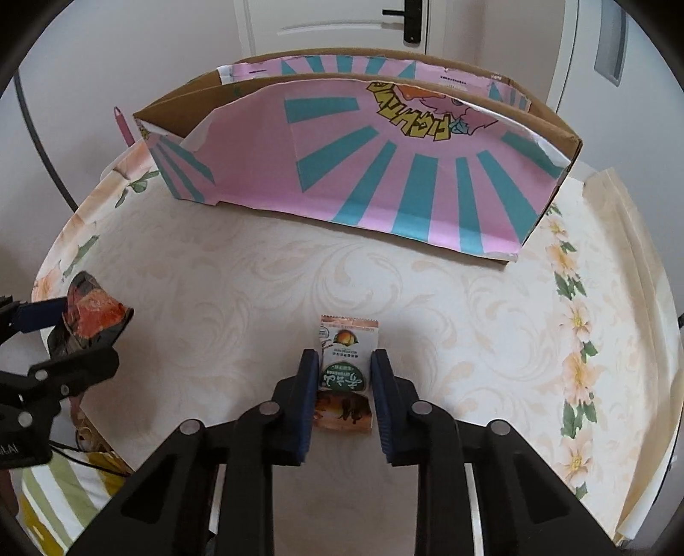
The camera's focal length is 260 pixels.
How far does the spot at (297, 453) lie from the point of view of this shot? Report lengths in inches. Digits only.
2.5
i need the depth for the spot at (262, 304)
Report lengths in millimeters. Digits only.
145
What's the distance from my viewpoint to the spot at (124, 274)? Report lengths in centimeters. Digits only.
16.4
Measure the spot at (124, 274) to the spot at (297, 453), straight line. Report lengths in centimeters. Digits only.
20.8
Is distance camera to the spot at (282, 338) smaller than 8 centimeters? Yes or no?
no
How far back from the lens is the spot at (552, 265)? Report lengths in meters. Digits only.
0.154
